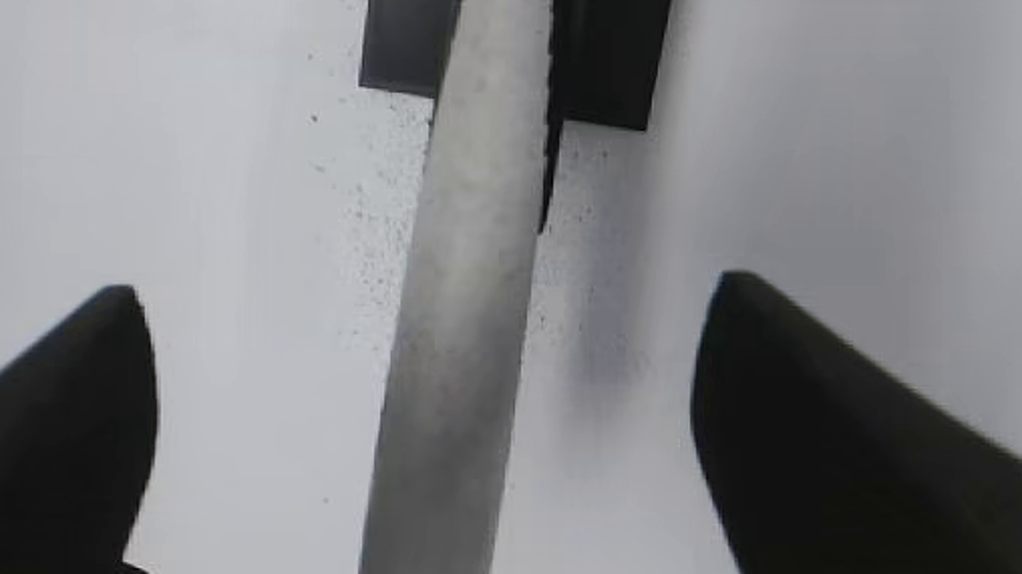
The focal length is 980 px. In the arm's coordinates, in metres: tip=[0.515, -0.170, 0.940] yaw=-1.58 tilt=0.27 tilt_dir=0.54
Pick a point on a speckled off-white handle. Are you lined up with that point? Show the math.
Speckled off-white handle: at (463, 315)
Spot straight below the gripper: (437, 331)
Offset right in the picture ≈ 0.004 m
Offset up in the picture ≈ 0.002 m
Picture right, in the arm's axes = (cos(yaw), sin(yaw)) = (cos(-1.58), sin(-1.58)) = (-0.009, -1.000)
Picture up, in the arm's axes = (-sin(yaw), cos(yaw)) = (1.000, -0.009)
Move = offset right × picture right + offset up × picture up = 0.004 × (-0.009, -1.000) + 0.002 × (1.000, -0.009) = (0.002, -0.004) m
New position = tip + move = (0.515, -0.170) + (0.002, -0.004) = (0.517, -0.174) m
Distance to move = √(0.002² + (-0.004)²) = 0.004 m
Lined up (within 0.02 m)? 0.004 < 0.02, so yes
